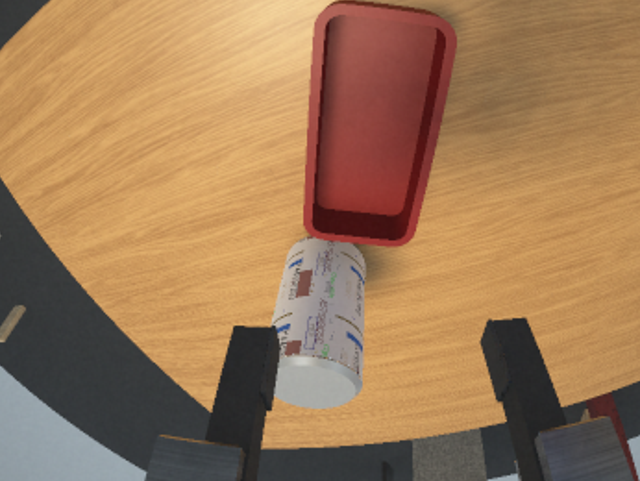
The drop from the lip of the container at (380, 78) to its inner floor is 1.2 inches.
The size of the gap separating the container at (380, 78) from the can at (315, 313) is 0.8 inches.
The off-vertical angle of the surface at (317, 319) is 0 deg.
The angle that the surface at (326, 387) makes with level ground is 0 deg.
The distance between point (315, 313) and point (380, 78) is 6.0 inches.
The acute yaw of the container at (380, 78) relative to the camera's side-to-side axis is 87 deg.
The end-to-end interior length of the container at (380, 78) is 5.6 inches.
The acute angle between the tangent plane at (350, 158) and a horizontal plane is 0 deg.
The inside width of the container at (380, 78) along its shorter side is 2.5 inches.
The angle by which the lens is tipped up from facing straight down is 40 deg.
